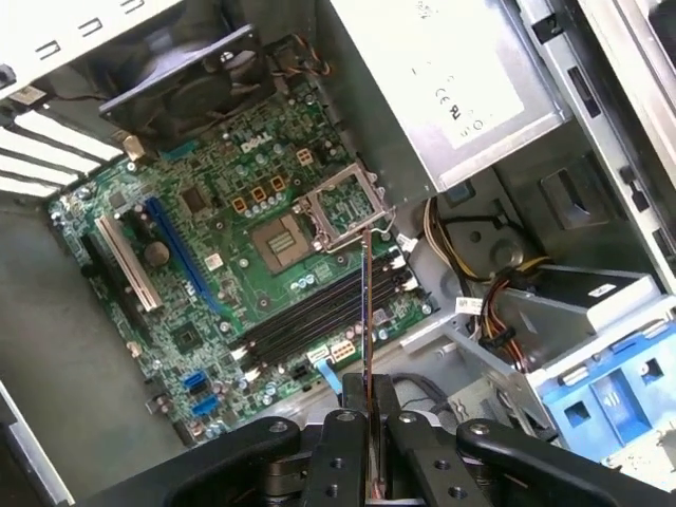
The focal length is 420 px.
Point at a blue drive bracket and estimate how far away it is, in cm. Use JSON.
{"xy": [625, 398], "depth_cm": 21.6}
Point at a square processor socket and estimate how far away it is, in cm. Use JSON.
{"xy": [280, 242], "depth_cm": 35.2}
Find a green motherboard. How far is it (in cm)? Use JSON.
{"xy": [247, 303], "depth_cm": 35.4}
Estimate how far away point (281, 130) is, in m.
0.350
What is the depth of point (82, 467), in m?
0.250
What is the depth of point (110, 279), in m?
0.342
